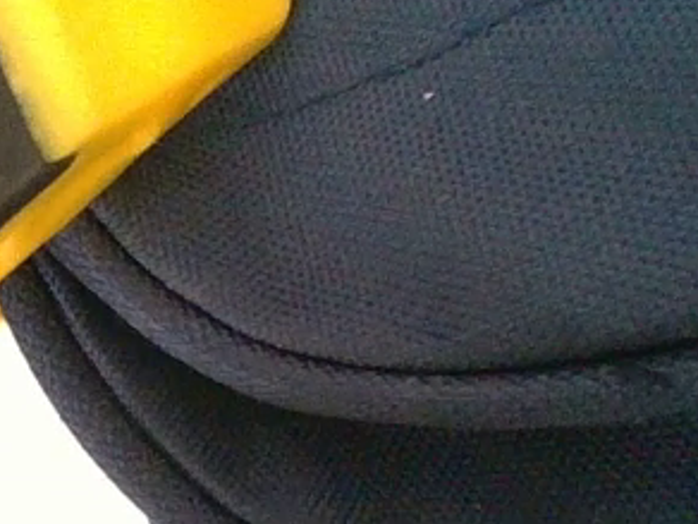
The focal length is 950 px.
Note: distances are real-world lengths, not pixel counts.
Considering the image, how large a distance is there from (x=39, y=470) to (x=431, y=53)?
5.55 inches

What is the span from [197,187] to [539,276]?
36 mm

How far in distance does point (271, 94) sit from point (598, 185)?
0.109 feet

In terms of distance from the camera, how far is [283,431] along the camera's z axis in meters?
0.11

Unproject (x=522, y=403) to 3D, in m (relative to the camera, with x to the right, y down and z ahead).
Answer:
(0.016, 0.014, 0.092)

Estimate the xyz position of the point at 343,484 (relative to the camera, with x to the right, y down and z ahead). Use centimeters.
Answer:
(-0.1, 2.5, 10.6)

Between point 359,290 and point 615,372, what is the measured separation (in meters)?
0.03

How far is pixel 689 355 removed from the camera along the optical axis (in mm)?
88

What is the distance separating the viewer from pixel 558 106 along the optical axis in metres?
0.09

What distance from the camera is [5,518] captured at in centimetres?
20.0

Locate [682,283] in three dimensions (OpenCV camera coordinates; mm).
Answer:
(28, 2, 86)

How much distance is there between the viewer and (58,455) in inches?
7.60

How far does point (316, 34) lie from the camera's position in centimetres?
9.9

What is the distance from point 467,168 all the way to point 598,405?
0.082 feet

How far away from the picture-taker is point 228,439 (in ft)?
0.35

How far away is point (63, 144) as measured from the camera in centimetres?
5.9

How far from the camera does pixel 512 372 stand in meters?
0.09
